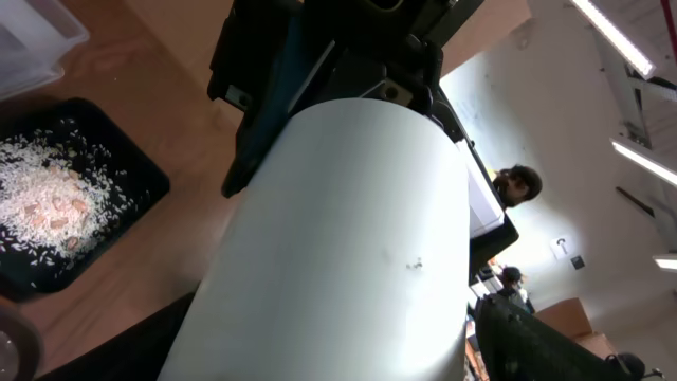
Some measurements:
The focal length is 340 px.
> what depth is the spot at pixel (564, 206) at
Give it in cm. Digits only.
446.5
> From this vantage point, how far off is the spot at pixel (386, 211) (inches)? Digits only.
3.2
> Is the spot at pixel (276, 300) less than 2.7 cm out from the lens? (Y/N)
N
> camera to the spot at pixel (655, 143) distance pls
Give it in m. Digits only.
3.841
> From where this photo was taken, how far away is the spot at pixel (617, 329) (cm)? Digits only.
495.9
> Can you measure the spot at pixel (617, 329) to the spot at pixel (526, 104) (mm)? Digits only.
3653
